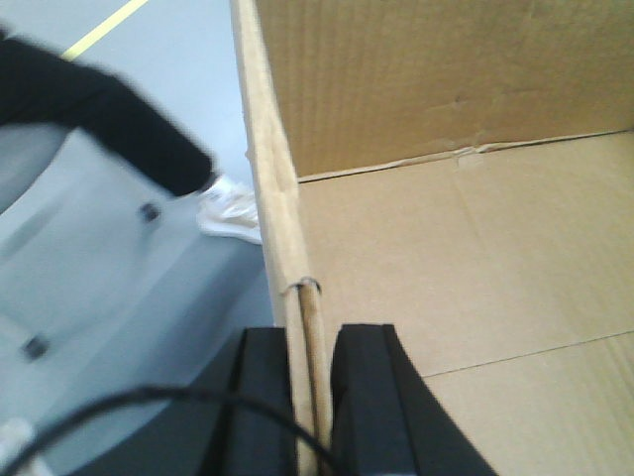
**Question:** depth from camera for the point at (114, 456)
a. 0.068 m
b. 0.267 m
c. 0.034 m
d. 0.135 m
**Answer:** a.

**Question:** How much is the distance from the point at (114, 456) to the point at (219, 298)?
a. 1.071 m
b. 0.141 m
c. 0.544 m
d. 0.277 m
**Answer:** a.

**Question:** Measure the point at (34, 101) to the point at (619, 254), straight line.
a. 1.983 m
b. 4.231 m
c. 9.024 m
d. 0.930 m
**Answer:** d.

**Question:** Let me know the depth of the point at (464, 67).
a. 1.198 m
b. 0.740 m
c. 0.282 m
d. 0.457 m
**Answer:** c.

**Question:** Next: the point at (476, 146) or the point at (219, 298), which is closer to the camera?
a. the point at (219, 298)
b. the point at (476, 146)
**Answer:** b.

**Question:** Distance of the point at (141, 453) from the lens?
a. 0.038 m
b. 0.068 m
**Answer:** b.

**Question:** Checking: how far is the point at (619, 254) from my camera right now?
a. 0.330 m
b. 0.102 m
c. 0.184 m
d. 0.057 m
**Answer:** a.

